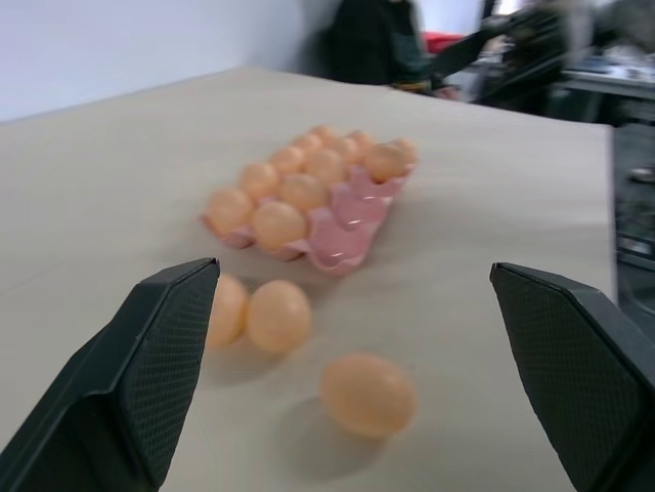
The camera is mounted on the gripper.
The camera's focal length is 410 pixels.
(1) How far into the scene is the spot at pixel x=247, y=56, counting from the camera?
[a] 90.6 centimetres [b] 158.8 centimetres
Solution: a
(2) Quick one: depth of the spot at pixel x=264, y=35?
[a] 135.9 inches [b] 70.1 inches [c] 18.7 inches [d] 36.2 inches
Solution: d
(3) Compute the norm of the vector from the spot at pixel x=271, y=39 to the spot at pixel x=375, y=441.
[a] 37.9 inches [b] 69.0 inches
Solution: a
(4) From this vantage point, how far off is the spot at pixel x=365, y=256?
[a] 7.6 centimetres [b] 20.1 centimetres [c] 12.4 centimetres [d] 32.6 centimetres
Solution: d
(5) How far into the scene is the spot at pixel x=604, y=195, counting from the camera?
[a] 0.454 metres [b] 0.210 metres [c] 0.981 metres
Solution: a
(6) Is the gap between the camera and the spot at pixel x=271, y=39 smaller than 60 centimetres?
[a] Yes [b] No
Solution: b
